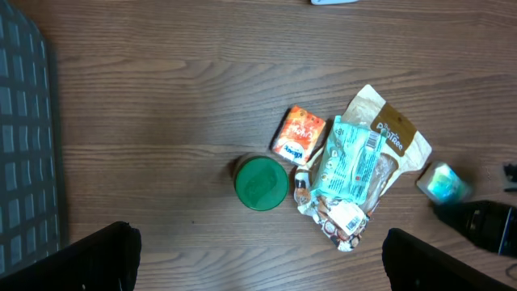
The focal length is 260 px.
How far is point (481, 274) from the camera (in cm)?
6.3
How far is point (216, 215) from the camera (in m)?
0.40
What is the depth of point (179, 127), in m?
0.38
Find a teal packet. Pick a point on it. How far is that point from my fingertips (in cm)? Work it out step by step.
Where the fingertips would meet: at (256, 239), depth ≈ 9.5 cm
Teal packet: at (354, 144), depth ≈ 37.3 cm
Forward = object depth - fingertip depth = 37.3 - 9.5 = 27.8 cm
Right of the fingertips ≈ 13.5 cm
Down from the fingertips ≈ -3.7 cm
Total distance = √(forward² + right² + down²) = √(27.8² + 13.5² + (-3.7)²) = 31.1 cm
